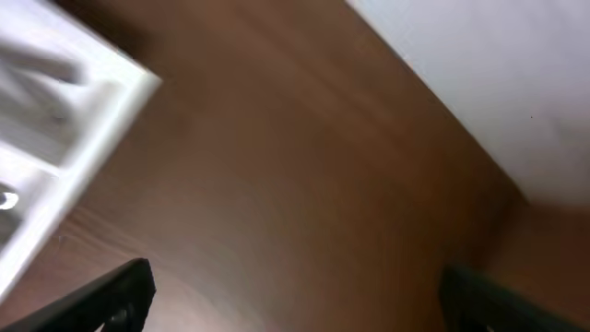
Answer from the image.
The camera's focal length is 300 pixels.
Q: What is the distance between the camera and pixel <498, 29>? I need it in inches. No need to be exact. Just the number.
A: 13
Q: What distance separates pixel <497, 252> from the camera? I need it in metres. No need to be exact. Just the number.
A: 0.56
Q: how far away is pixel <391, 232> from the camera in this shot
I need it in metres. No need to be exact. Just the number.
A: 0.47
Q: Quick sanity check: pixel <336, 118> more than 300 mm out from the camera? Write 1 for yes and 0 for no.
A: 1
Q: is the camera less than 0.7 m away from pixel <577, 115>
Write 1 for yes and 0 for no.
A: 1
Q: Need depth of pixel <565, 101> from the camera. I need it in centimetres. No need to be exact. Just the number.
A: 36
